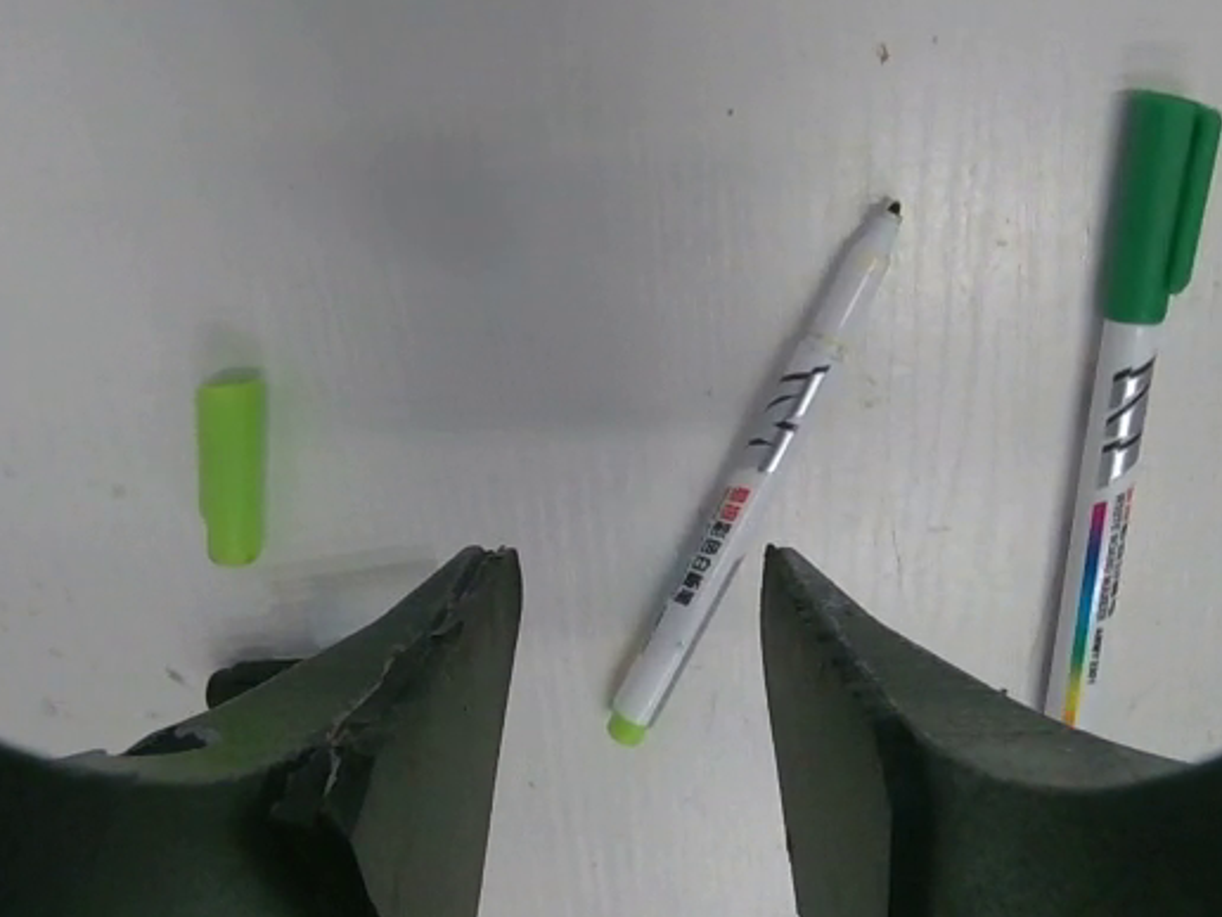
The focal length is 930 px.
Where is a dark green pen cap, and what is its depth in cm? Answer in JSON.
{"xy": [1168, 136], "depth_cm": 16.5}
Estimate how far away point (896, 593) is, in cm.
20.6
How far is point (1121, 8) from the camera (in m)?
0.166
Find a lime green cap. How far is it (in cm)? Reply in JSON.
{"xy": [233, 399], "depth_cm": 19.2}
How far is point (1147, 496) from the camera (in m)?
0.196
